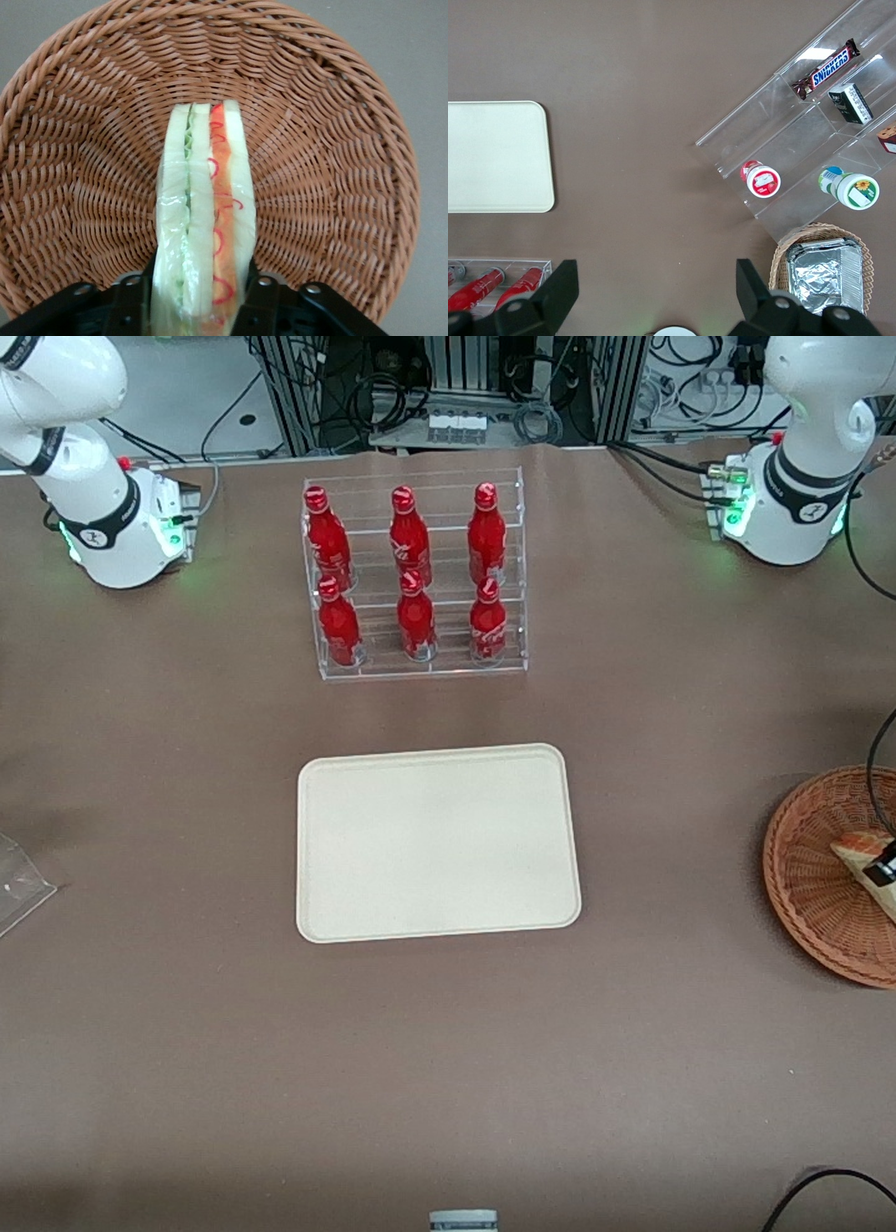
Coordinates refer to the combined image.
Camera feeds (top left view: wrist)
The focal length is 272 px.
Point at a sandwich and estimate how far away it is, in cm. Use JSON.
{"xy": [203, 224], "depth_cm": 13.3}
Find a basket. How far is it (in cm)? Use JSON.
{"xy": [336, 175], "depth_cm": 21.6}
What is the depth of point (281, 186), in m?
0.219
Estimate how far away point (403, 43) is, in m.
0.216
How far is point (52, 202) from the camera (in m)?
0.210
